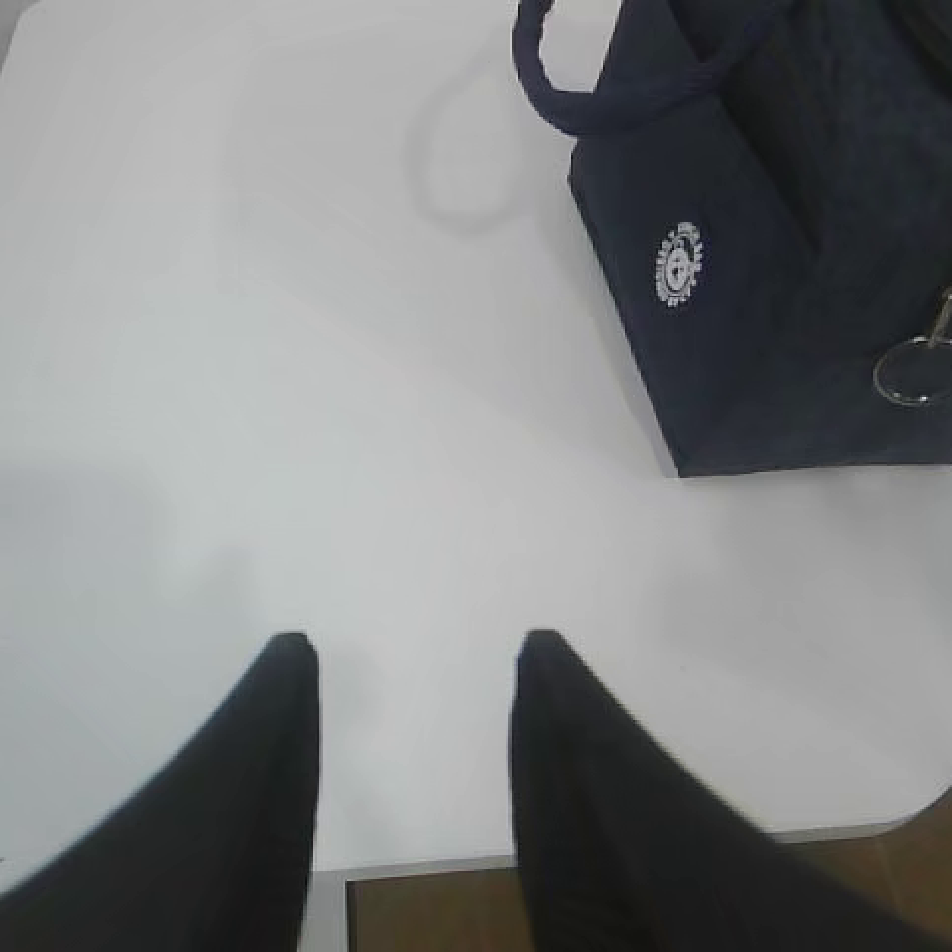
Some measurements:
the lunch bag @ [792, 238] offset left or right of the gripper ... Right 127 millimetres
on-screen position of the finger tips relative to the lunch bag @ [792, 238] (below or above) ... Below
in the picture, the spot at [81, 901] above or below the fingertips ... Below
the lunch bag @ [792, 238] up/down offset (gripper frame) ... Up 20 millimetres
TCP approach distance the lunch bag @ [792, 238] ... 226 millimetres
